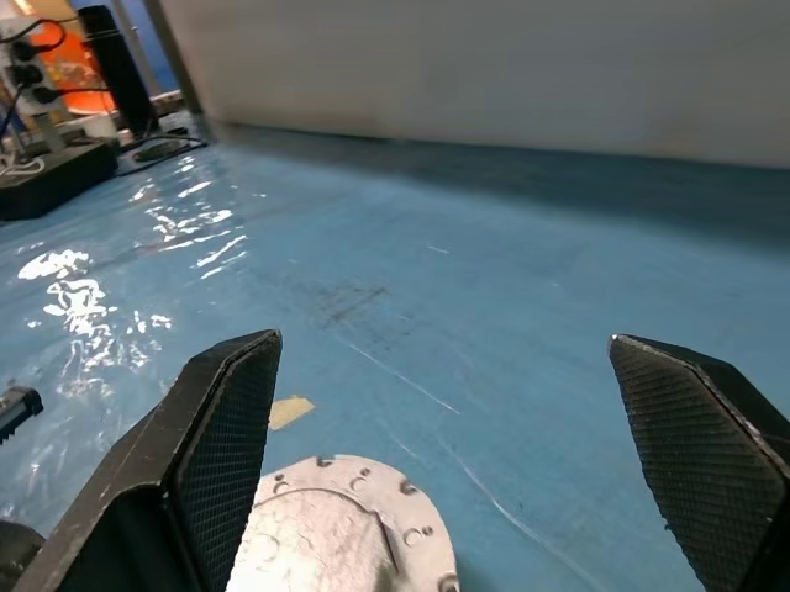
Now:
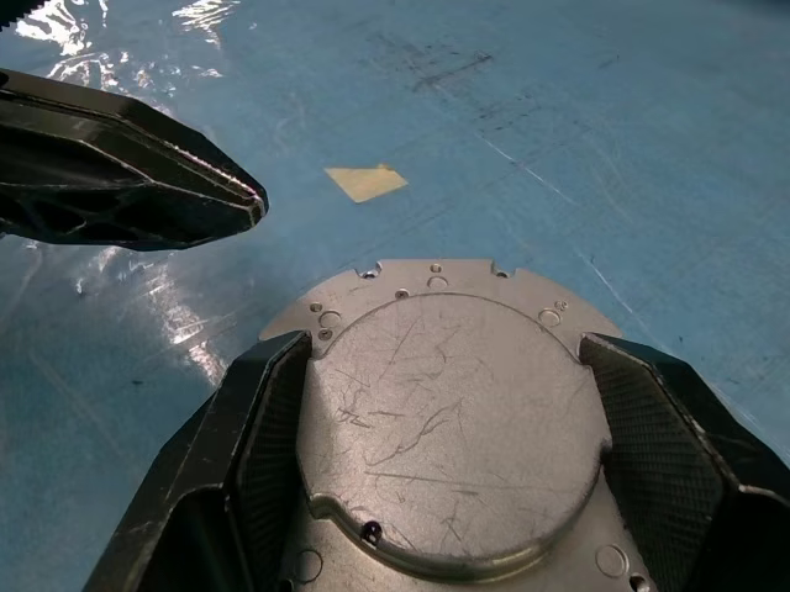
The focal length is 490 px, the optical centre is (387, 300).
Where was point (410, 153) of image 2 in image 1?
[318, 380]
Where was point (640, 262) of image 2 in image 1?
[490, 443]
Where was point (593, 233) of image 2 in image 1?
[455, 425]
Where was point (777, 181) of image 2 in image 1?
[591, 357]
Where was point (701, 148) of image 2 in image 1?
[537, 339]
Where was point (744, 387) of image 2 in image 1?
[569, 539]
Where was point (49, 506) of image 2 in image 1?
out of view
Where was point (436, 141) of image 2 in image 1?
[338, 367]
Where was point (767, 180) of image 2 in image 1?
[584, 357]
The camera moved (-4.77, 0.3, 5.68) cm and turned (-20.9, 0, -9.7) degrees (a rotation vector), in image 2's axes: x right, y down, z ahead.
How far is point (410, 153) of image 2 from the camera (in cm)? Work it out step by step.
In image 1: (318, 380)
Lens distortion: small
Corrected for the turn = (318, 380) rotated by (20.9, 0, 9.7) degrees = (320, 187)
Parallax in x = 320 - 410 = -90 px
Pixels from centre = 320 - 387 = -67 px
Depth = (focal length × move right - pixels from centre × move ahead) / parallax = (490 × (-4.77) - (-67) × 5.68) / (-90) = (-2337.3 - (-380.56)) / (-90) = -1956.74 / (-90) = 21.7 cm
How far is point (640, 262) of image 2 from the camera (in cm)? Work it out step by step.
In image 1: (490, 443)
Lens distortion: small
Corrected for the turn = (490, 443) rotated by (20.9, 0, 9.7) degrees = (476, 276)
Parallax in x = 476 - 640 = -164 px
Pixels from centre = 476 - 387 = 89 px
Depth = (focal length × move right - pixels from centre × move ahead) / parallax = (490 × (-4.77) - 89 × 5.68) / (-164) = (-2337.3 - 505.52) / (-164) = -2842.82 / (-164) = 17.3 cm
